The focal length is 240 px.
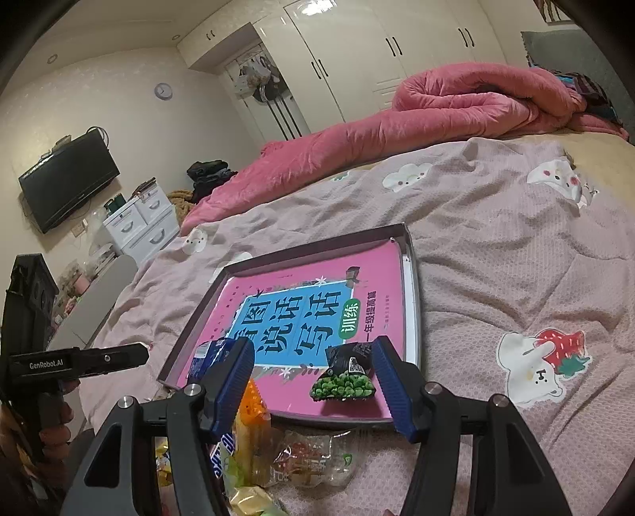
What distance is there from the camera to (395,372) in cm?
8.7

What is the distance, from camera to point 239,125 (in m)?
2.759

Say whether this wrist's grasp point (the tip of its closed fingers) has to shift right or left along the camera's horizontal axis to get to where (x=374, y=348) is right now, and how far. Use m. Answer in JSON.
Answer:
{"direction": "right", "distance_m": 0.029}

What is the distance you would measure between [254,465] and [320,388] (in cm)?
7.7

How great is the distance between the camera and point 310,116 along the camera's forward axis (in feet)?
7.199

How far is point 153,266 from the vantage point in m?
0.586

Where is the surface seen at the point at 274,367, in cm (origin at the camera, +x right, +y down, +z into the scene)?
(-4.2, 9.2, 23.6)

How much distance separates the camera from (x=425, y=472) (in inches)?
1.66

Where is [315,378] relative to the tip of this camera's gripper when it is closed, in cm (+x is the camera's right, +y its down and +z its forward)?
(0.0, 5.4, 7.9)

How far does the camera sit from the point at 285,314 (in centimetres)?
29.0

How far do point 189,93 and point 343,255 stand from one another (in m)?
3.084

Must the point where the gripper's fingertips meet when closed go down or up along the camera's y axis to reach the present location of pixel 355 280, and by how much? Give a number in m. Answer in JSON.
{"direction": "up", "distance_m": 0.034}

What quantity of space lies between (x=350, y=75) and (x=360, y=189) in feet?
7.578

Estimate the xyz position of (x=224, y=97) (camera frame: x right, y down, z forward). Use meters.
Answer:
(-1.230, -2.462, 2.485)

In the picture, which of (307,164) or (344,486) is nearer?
(344,486)

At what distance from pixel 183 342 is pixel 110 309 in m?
1.217

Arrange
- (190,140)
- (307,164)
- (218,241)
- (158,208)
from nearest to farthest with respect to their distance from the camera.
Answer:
1. (218,241)
2. (307,164)
3. (158,208)
4. (190,140)

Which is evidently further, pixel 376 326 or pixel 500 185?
pixel 500 185

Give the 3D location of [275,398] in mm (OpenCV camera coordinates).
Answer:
(-37, 113, 207)

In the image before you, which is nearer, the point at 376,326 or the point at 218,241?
the point at 376,326

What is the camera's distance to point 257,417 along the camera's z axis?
0.408 feet

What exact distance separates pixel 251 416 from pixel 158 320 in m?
0.384

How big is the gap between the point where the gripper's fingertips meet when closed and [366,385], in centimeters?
5.5

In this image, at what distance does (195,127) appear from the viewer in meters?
2.090

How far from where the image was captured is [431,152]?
0.387m

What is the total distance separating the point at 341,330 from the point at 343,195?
0.889ft

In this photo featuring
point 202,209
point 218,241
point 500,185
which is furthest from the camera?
point 202,209
